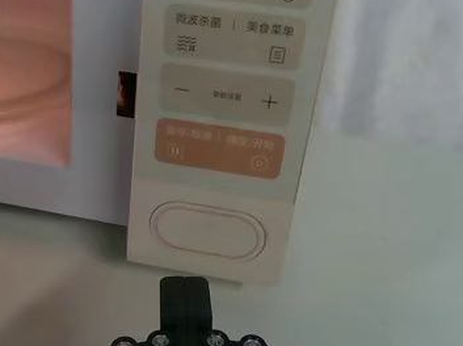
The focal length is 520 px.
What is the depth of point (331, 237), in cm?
33.3
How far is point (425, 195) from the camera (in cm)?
39.2
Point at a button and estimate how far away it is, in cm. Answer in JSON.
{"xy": [207, 231], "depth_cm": 25.8}
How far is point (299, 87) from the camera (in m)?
0.222
